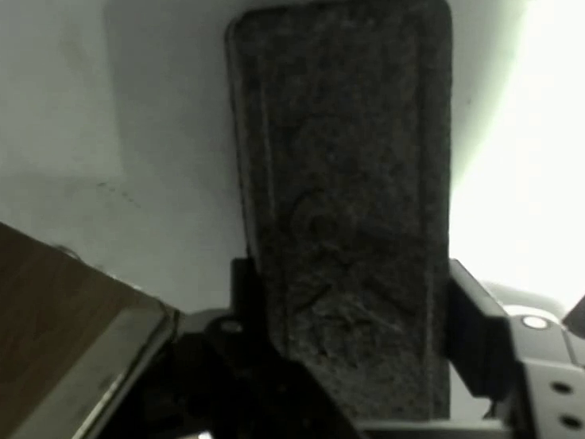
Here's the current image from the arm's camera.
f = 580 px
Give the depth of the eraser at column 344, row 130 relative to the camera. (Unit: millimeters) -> 145 millimeters
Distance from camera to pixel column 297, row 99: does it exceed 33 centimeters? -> nope
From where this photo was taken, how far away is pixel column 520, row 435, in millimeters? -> 94 millimeters
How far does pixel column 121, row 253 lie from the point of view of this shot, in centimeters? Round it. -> 18 centimeters
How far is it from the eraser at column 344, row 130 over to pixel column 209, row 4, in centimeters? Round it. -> 6 centimeters
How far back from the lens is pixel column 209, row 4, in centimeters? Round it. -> 17 centimeters
